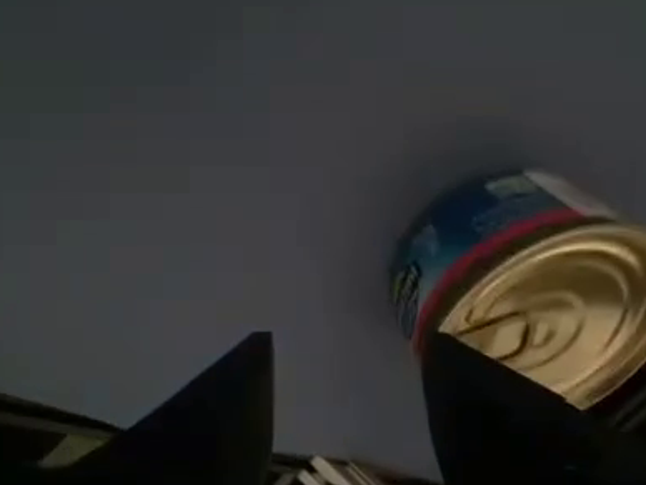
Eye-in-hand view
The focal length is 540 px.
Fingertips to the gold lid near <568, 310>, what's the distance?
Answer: 0.084 meters
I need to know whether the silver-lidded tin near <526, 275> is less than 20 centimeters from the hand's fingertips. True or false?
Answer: true
